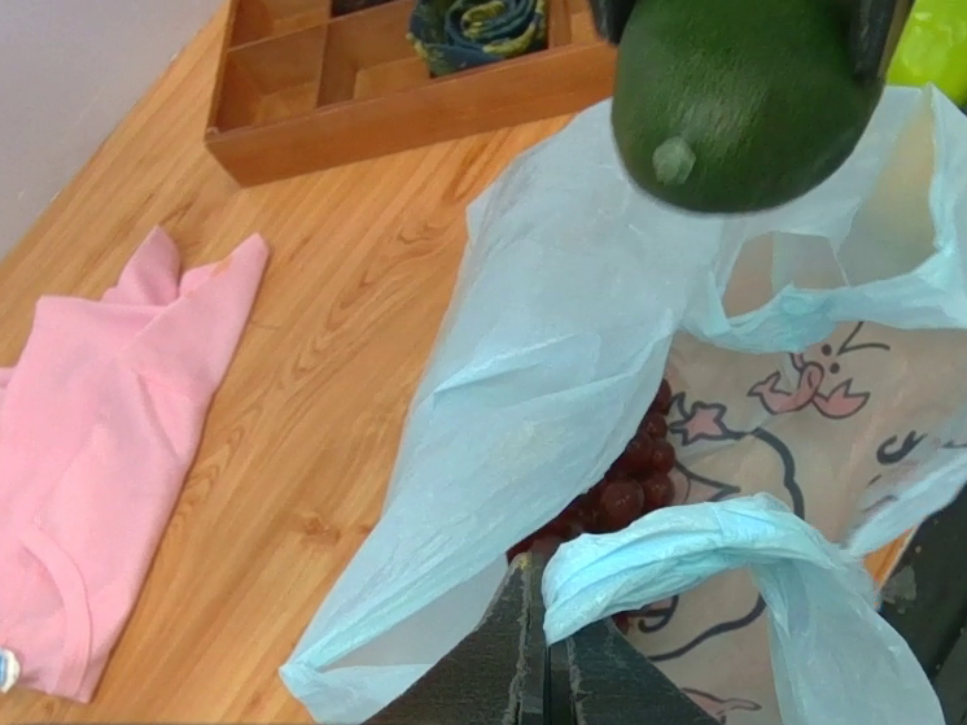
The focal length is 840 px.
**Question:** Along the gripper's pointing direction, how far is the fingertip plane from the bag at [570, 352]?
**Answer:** about 10.7 cm

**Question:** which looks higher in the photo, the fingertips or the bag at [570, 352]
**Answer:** the bag at [570, 352]

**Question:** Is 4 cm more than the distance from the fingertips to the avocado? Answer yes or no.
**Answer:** no

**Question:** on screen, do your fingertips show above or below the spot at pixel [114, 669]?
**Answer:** above

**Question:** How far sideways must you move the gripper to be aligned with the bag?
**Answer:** right 0.5 cm

